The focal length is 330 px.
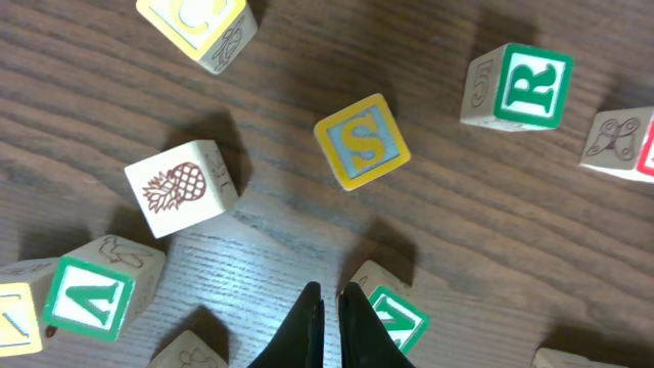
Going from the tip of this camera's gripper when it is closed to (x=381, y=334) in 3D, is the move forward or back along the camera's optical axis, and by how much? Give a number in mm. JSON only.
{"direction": "back", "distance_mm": 31}

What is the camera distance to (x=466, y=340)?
0.18 meters

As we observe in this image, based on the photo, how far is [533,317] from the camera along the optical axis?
7.04 inches

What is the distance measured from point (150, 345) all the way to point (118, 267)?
0.06 meters

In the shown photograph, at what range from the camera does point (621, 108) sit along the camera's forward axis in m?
0.17

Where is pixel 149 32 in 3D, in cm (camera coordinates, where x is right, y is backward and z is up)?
(-8.1, -14.9, 6.9)

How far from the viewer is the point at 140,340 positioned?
0.17 m

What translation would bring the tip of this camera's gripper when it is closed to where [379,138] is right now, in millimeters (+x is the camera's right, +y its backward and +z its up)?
(21, -36, 52)

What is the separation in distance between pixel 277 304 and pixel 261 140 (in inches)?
3.25

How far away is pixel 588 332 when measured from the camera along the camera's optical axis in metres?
0.18

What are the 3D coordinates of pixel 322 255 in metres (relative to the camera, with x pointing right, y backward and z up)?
(-0.004, -0.167, -0.035)

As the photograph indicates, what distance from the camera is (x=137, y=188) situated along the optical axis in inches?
5.00

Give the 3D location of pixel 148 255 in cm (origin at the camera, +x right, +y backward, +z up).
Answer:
(-8.3, -15.2, -3.3)

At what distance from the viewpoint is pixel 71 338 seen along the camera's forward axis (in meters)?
0.16

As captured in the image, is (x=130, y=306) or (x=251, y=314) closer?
(x=130, y=306)

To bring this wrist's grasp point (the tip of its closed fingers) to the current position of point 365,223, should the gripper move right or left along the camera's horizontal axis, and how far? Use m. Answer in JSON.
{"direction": "right", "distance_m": 0.019}

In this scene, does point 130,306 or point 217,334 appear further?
point 217,334

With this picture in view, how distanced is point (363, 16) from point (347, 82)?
31 mm

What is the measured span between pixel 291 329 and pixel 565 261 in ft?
0.57

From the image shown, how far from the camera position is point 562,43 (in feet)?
0.53

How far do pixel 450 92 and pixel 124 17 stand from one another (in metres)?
0.15

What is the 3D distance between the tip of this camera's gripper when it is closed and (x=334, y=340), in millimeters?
92

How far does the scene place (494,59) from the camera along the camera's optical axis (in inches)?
5.45

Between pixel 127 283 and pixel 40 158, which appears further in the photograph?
pixel 40 158

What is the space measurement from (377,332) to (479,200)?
0.12m
